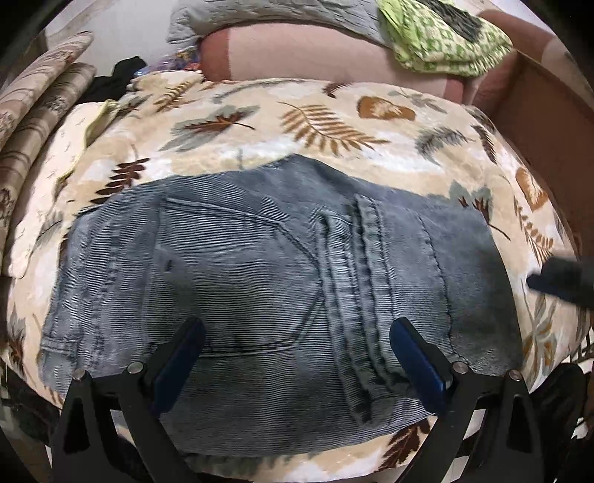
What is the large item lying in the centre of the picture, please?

A folded denim garment.

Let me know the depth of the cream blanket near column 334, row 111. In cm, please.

Roughly 31.1 cm.

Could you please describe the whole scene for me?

A folded piece of grey denim clothing lies on a cream cover printed with leaves, seen between two dark gripper jaws. Behind it are a pinkish and brown cushioned surface, some grey fabric and a bunched green patterned cloth. Striped brown and beige fabric is stacked along the left side.

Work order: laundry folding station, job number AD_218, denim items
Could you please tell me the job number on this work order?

The job number is AD_218.

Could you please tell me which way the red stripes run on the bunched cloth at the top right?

It's green and white, without red stripes.

